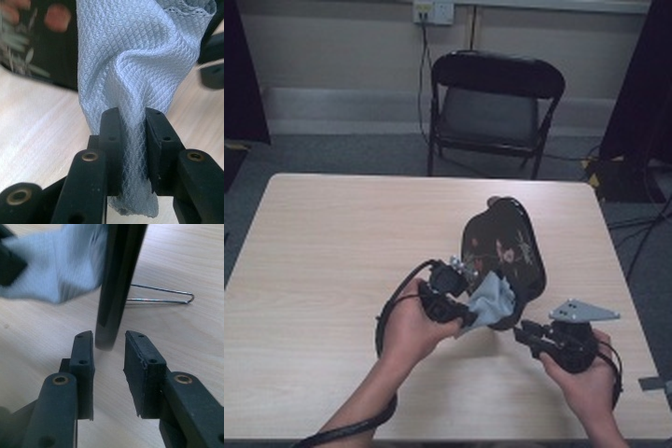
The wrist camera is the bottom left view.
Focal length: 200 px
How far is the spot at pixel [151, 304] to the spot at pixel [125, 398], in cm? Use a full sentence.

The distance of the spot at pixel [151, 304] from the spot at pixel [125, 398] is about 10.5 cm.

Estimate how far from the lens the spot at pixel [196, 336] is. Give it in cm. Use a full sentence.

The range from the camera to the spot at pixel [196, 336] is 19.4 cm.

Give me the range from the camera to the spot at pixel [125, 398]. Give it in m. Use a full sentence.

In this image, the depth of the spot at pixel [125, 398] is roughly 0.161 m.

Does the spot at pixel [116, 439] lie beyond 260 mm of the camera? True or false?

false

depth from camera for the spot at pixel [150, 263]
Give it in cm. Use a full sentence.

From where the picture was taken, the spot at pixel [150, 263] is about 25.8 cm away.

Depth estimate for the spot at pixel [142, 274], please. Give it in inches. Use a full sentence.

The spot at pixel [142, 274] has a depth from the camera of 9.8 in.

